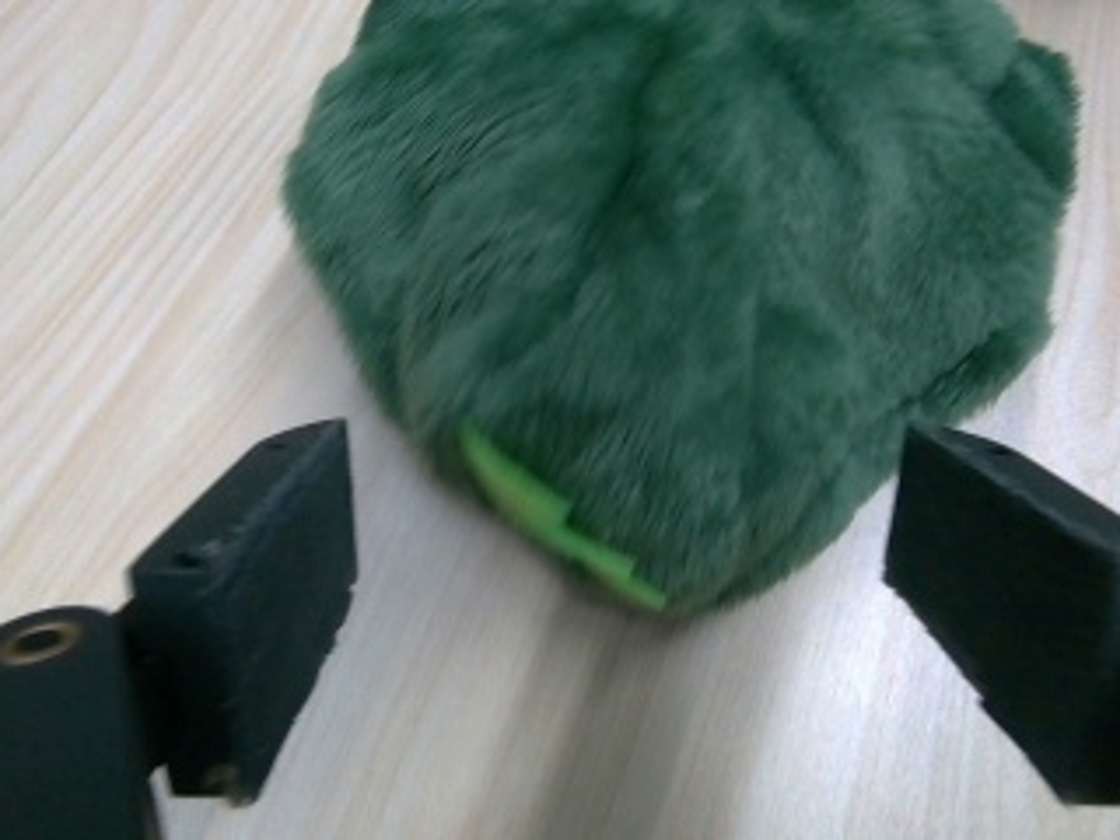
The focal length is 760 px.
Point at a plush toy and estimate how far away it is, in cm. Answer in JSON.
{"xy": [691, 264], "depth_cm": 12.7}
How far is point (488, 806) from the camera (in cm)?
14.4
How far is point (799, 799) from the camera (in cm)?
14.3
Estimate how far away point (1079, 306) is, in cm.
18.7
